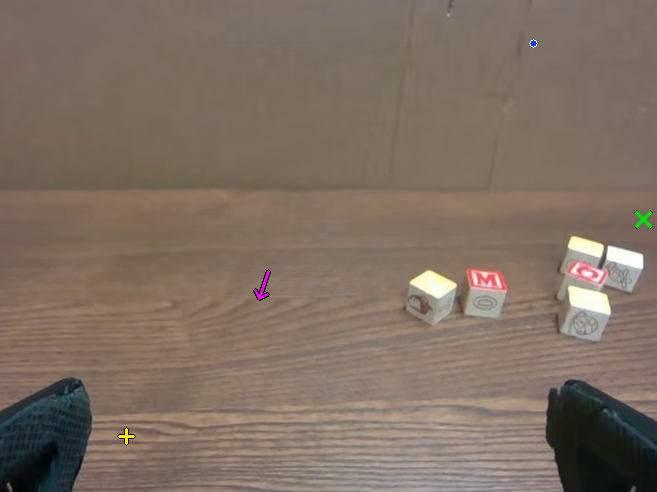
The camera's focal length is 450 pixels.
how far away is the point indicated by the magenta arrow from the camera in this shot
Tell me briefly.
Roughly 40cm from the viewpoint.

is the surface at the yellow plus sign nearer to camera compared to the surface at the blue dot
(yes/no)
yes

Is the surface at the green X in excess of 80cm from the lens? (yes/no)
no

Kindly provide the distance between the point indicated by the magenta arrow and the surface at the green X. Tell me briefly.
Roughly 51cm.

